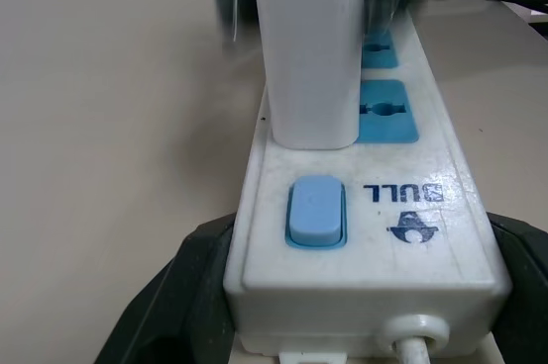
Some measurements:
Side to side, the width of the blue end switch seen at (317, 211) is about 13 mm.
From the blue end switch seen at (317, 211) to the white charger seen at (312, 48) it is 35 mm.
The distance between the camera and the power strip seen at (437, 232) comes out to 83 mm.
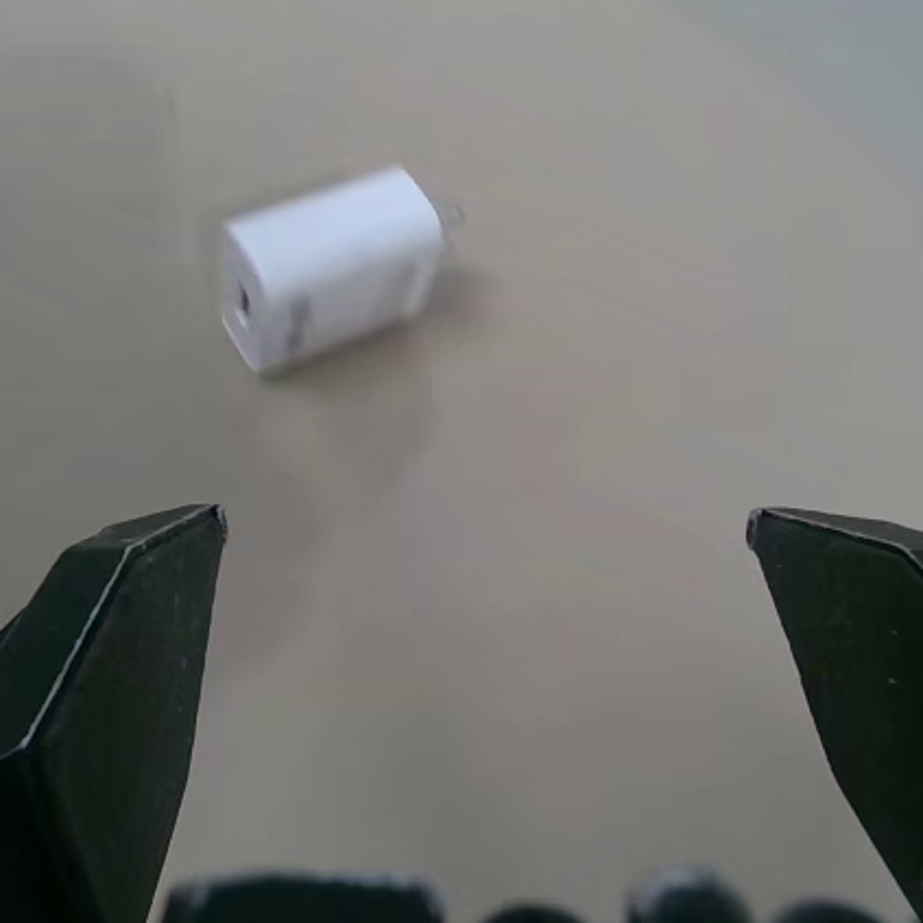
Side to side, the width of the charger seen at (332, 269) is about 40 mm.
The distance between the camera and the charger seen at (332, 269) comes out to 196 mm.
